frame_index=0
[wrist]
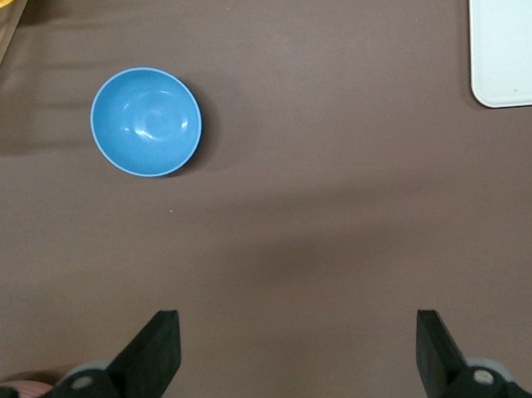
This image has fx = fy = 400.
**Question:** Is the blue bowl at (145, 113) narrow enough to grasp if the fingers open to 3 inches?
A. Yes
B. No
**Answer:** B

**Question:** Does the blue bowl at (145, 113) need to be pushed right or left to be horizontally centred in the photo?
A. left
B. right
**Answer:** B

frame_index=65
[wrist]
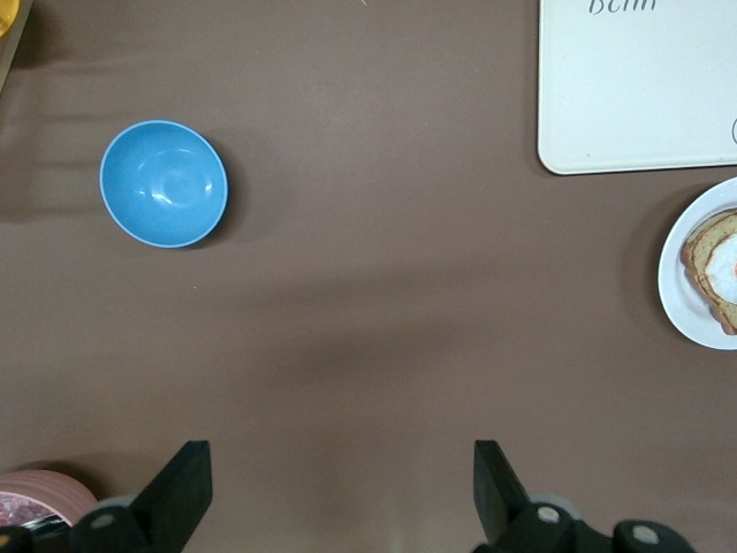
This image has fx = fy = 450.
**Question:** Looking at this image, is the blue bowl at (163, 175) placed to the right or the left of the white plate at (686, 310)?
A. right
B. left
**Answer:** B

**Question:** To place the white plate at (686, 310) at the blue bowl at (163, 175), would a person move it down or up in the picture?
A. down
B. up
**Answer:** B

